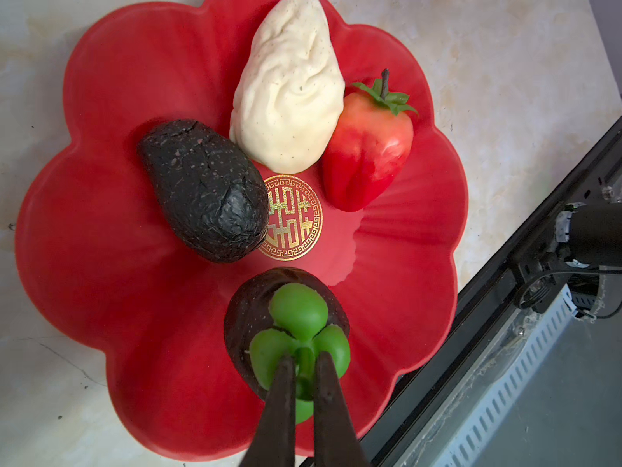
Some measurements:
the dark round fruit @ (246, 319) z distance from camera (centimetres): 12.0
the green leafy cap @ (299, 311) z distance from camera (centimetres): 9.8
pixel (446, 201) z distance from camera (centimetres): 20.4
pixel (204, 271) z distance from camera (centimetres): 17.2
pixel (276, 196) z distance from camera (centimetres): 19.3
